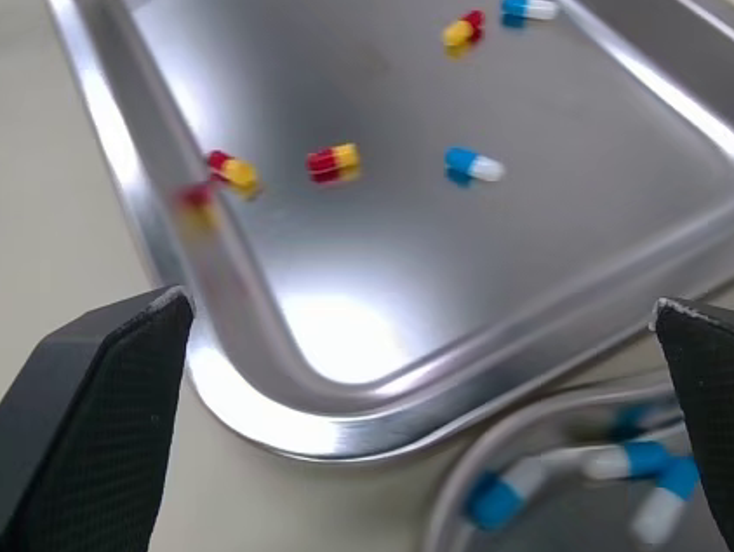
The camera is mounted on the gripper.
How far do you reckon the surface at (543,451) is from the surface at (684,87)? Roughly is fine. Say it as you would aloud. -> One hundred fifty millimetres.
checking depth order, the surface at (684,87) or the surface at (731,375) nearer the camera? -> The surface at (731,375).
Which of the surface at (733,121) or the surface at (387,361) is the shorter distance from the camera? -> The surface at (387,361).
